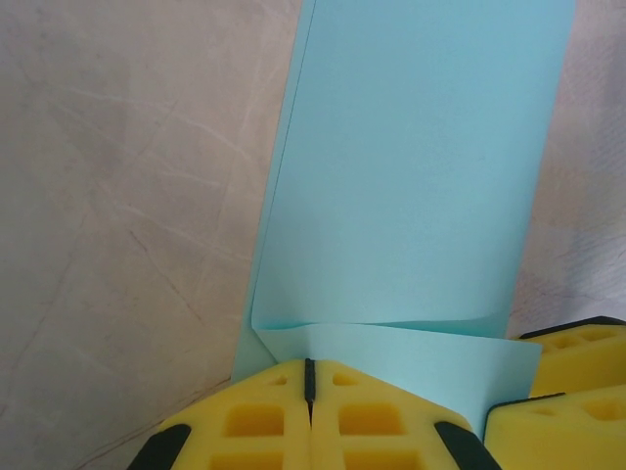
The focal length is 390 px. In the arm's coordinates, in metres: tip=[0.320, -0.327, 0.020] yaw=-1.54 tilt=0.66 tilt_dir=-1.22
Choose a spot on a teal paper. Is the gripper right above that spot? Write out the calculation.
Teal paper: pixel (418, 102)
Spot straight below the gripper: (305, 377)
Gap right in the image ≈ 0.032 m
Gap up in the image ≈ 0.065 m
Image right, in the arm's axes = (cos(yaw), sin(yaw)) = (cos(-1.54), sin(-1.54)) = (0.031, -1.000)
Image up, in the arm's axes = (-sin(yaw), cos(yaw)) = (1.000, 0.031)
Move = gap right × image right + gap up × image up = 0.032 × (0.031, -1.000) + 0.065 × (1.000, 0.031) = (0.066, -0.030) m
Target = tip + move = (0.320, -0.327) + (0.066, -0.030) = (0.386, -0.357) m
Length of the move = √(0.066² + (-0.030)²) = 0.072 m
Lined up (within 0.02 m)? 0.072 ≥ 0.02, so no
